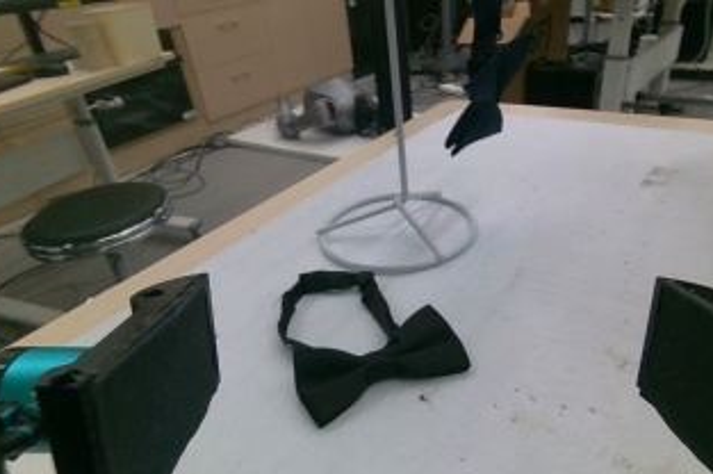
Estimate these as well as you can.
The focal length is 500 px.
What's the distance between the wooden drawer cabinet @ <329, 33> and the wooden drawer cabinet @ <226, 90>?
848 mm.
